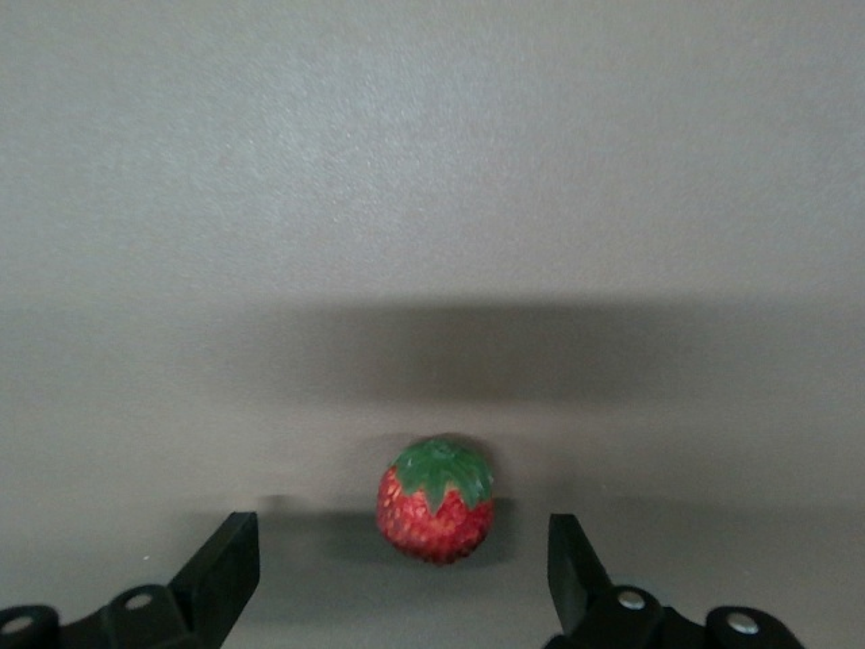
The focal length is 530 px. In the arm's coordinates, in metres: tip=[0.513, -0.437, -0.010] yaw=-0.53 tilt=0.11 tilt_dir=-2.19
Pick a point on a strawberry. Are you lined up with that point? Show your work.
Strawberry: pixel (434, 500)
Where the gripper would land: (403, 528)
Gap right in the image ≈ 0.010 m
Gap up in the image ≈ 0.021 m
Image right, in the arm's axes = (cos(yaw), sin(yaw)) = (cos(-0.53), sin(-0.53)) = (0.863, -0.506)
Image up, in the arm's axes = (-sin(yaw), cos(yaw)) = (0.506, 0.863)
Move = gap right × image right + gap up × image up = 0.010 × (0.863, -0.506) + 0.021 × (0.506, 0.863) = (0.019, 0.013) m
Target = tip + move = (0.513, -0.437) + (0.019, 0.013) = (0.532, -0.424) m
Distance to move = √(0.019² + 0.013²) = 0.023 m
Lined up (within 0.02 m)? 0.023 ≥ 0.02, so no
